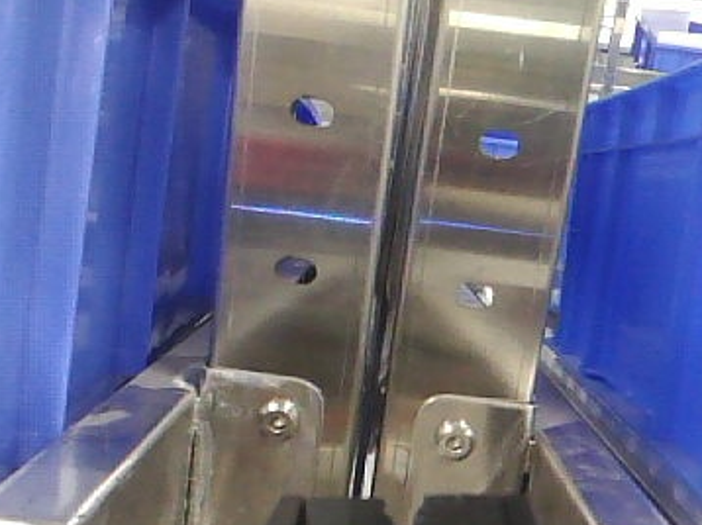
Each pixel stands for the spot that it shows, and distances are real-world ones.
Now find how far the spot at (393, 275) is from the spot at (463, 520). ~0.226m
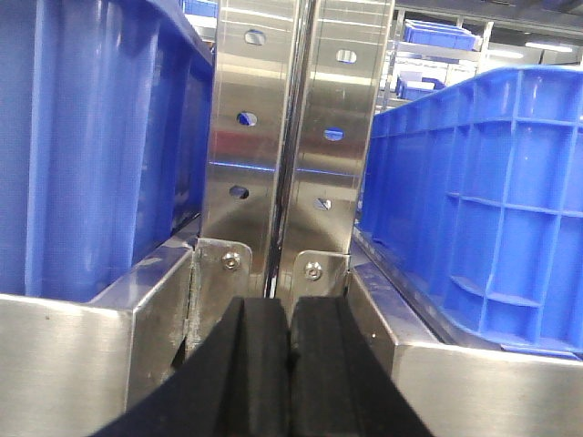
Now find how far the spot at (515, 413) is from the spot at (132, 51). ~0.258m
